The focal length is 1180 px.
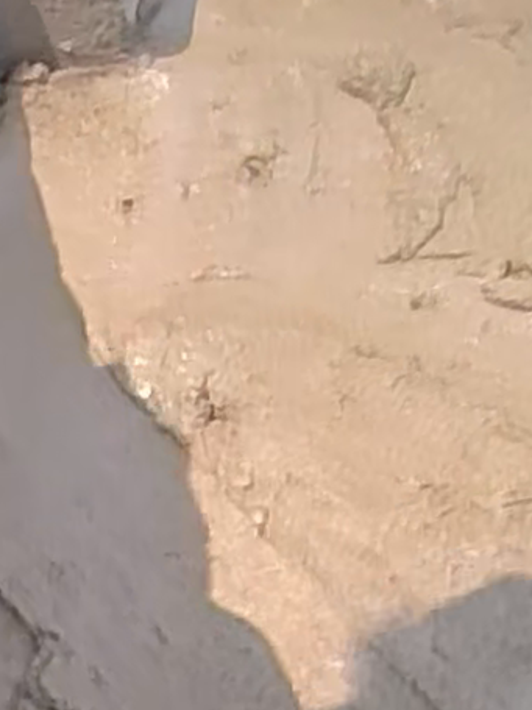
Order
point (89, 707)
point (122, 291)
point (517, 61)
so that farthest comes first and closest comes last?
point (517, 61), point (122, 291), point (89, 707)

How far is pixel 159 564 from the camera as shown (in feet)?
1.63

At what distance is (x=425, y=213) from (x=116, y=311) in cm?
15.3

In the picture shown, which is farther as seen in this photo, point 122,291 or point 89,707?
point 122,291

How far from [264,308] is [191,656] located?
0.530ft

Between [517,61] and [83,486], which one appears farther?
[517,61]

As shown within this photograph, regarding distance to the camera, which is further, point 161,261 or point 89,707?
point 161,261

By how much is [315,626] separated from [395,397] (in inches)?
4.31

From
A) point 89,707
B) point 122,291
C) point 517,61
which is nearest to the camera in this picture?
point 89,707

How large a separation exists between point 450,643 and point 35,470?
0.19 metres

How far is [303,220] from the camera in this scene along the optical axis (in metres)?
0.57

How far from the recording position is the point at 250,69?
0.59m

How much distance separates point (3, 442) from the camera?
51.5 cm

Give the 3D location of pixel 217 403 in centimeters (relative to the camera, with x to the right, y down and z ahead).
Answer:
(-2.2, 2.2, 52.8)

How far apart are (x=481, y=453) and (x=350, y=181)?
0.15m

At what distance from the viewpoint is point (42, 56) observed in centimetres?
58.3

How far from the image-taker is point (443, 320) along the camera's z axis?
1.802ft

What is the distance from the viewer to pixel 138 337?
1.750 ft

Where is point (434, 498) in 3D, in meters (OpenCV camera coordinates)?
(0.073, 0.063, 0.514)

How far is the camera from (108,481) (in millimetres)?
508

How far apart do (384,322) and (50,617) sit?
201mm

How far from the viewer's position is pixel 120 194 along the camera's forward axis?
22.46 inches

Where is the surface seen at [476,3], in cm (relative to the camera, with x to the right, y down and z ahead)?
(10.7, -17.9, 61.6)
